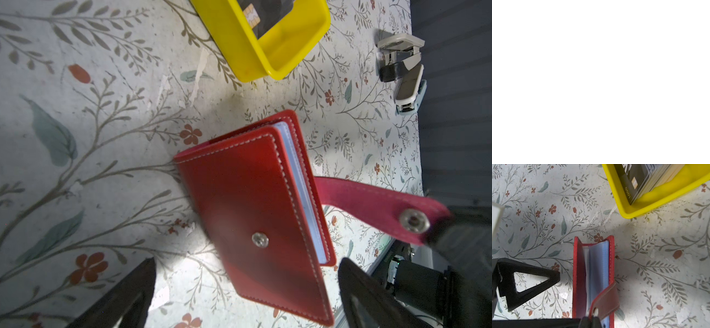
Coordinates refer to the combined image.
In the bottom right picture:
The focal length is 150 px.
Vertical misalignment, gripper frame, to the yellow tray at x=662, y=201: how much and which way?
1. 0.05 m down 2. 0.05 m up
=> 2
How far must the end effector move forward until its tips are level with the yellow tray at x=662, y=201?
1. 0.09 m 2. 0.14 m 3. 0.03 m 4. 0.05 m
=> 1
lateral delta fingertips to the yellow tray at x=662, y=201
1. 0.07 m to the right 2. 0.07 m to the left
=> 1
